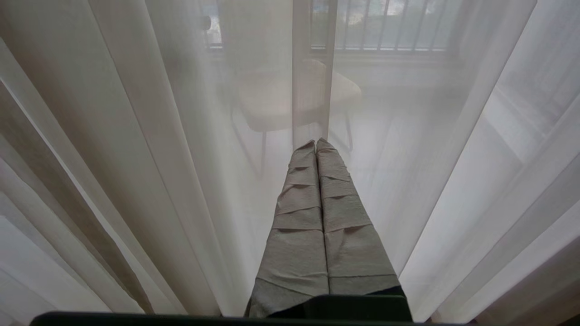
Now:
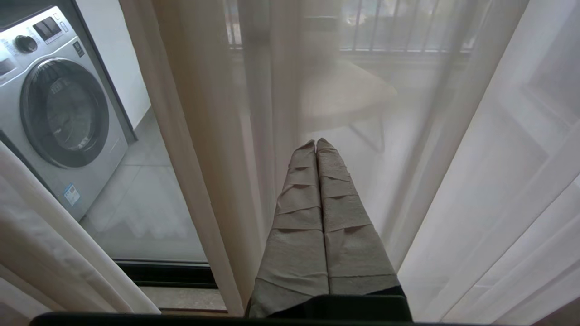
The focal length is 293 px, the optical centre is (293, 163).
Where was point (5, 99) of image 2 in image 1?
out of view
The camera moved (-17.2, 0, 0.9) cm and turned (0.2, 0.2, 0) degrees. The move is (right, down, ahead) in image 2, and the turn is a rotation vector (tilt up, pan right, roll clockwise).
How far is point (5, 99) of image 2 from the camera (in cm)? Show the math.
Match in image 1: out of view, so can't triangulate
Depth ≈ 83.8 cm
